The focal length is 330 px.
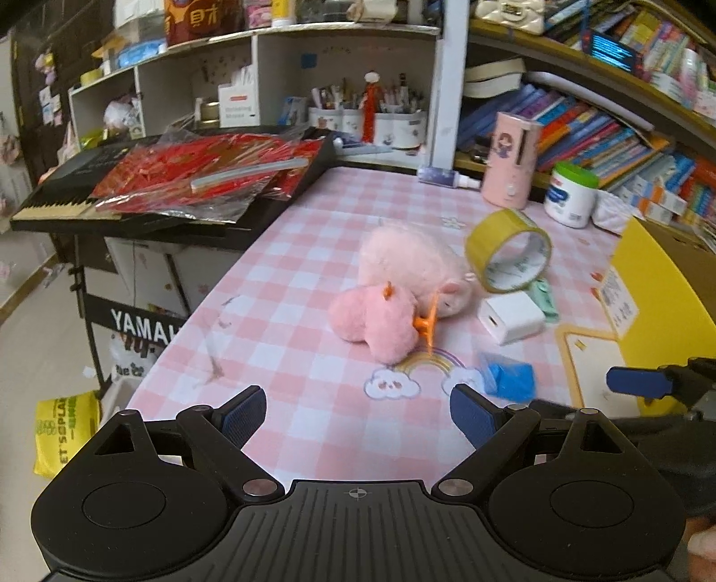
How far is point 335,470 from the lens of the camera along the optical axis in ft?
0.672

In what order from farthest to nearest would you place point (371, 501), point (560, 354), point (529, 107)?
point (529, 107) > point (560, 354) > point (371, 501)

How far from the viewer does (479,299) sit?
34.3cm

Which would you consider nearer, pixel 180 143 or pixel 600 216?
pixel 600 216

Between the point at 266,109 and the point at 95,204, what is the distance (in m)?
0.456

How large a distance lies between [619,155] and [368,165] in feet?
1.917

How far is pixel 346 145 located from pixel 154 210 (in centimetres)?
48.3

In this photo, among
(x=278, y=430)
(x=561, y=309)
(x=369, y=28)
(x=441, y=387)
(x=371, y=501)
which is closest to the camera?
(x=371, y=501)

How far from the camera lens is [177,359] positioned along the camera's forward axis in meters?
0.265

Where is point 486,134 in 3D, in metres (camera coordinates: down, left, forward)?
(-0.366, -0.265, 0.597)

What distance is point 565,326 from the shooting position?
0.317 m

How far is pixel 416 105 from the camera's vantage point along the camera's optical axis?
27.60 inches

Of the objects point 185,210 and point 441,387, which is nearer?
point 441,387

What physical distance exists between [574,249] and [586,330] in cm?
20.1

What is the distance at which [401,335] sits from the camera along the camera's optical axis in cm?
25.5

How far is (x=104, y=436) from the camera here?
6.8 centimetres

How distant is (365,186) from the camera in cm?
56.2

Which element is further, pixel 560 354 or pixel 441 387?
pixel 560 354

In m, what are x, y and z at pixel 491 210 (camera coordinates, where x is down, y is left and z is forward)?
(-0.168, -0.224, 0.522)

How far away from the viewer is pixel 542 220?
1.687ft

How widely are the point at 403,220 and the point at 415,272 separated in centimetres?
21.3

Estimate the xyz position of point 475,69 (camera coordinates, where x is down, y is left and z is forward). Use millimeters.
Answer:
(-463, -222, 496)

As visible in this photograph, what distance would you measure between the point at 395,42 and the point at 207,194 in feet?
2.229
